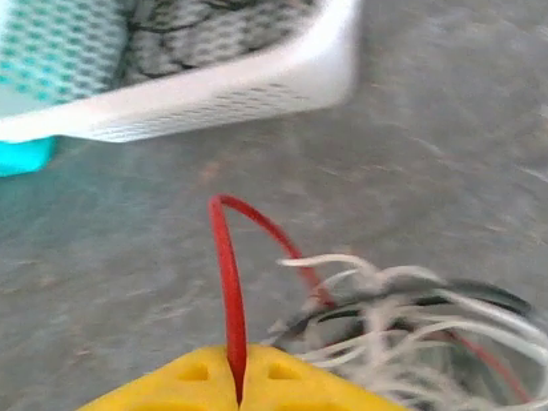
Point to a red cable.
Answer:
(228, 275)

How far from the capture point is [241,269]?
30.7 centimetres

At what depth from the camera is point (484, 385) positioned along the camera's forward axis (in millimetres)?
228

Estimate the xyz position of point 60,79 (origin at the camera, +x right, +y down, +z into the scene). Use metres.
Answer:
(-0.154, -0.091, 0.362)

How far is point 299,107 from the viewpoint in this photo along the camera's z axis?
29.8cm

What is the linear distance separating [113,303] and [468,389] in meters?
0.23

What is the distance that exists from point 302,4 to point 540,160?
0.17 m

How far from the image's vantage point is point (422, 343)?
0.710ft

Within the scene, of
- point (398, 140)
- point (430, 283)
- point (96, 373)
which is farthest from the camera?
point (96, 373)

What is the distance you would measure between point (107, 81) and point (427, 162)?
0.25m

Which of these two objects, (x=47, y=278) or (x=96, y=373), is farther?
(x=47, y=278)

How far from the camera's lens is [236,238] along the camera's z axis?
0.32m

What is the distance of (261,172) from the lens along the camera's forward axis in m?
0.32

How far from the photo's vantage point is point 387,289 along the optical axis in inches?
10.20

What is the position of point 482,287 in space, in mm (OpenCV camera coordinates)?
(88, 35, 227)

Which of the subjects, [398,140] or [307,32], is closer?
[307,32]

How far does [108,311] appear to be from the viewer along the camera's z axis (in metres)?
0.35

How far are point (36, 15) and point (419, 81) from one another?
26.8 cm
